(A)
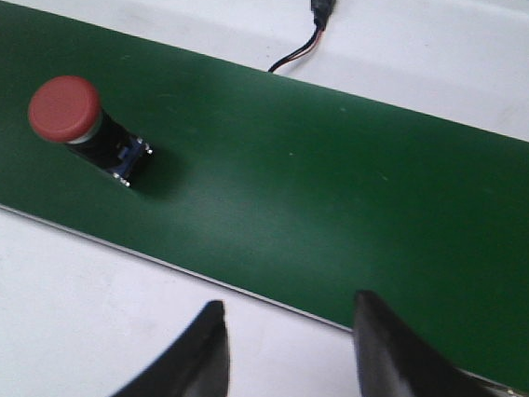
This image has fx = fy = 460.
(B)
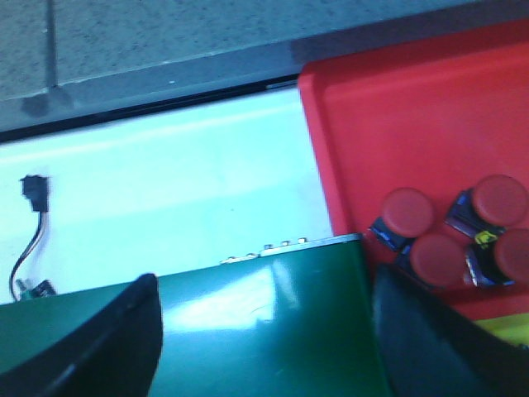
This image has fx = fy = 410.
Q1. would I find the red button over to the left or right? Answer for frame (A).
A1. Left

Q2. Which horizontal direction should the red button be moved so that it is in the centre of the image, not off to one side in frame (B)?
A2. Left

